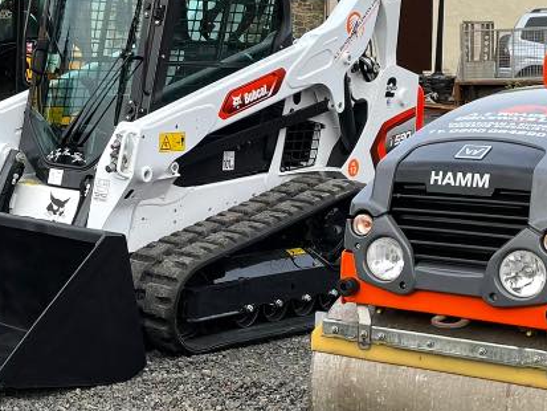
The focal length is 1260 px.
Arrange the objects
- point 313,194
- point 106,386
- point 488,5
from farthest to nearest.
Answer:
point 488,5 → point 313,194 → point 106,386

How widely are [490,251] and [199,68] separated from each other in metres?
2.80

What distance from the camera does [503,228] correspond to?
384cm

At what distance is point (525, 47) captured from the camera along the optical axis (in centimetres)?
1931

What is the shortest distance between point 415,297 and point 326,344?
33cm

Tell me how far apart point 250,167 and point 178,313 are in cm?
120

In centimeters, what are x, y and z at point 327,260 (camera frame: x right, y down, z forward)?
(27, 28, 667)

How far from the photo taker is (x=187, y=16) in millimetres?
6227

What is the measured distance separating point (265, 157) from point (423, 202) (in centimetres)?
286

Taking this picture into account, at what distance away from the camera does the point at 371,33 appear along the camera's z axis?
23.6 ft

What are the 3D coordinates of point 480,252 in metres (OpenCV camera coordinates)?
(0.60, 0.14, 3.87)

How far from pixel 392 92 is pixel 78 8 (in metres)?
2.03

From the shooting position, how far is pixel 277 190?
6.56m

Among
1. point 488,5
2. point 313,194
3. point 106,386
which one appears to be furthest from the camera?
point 488,5

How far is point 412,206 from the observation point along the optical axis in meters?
4.00

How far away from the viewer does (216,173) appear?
21.2ft

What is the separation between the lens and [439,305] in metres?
3.89

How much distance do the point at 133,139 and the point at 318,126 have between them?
1.58 meters

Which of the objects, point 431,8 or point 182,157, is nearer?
point 182,157

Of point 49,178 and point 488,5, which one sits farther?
point 488,5

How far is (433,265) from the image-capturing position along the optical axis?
391 centimetres

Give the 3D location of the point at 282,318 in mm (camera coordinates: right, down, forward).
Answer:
(41, 567, 6412)
